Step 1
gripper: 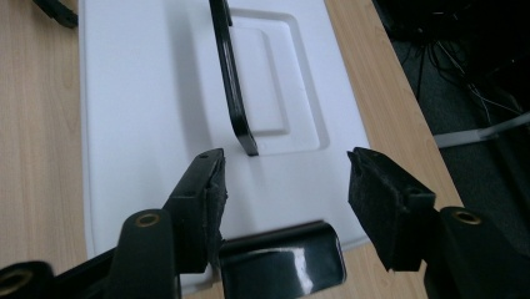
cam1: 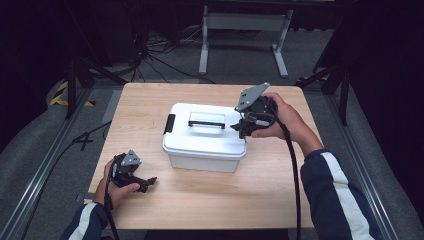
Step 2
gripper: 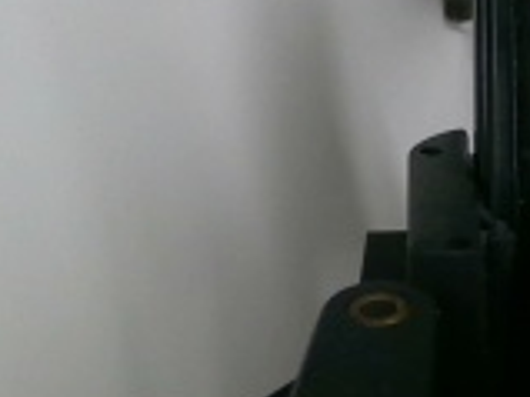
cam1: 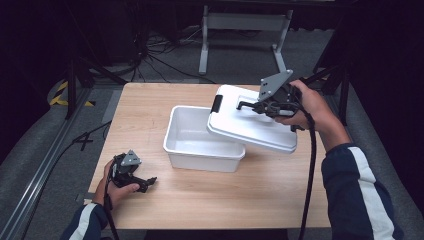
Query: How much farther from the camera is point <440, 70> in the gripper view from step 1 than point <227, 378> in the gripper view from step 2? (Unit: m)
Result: 1.313
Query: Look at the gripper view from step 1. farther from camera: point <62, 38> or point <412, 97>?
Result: point <412, 97>
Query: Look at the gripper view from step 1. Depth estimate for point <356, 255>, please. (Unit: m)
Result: 0.326
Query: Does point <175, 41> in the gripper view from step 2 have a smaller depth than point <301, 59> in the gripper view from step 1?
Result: yes
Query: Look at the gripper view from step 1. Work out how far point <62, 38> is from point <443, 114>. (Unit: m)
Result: 1.584
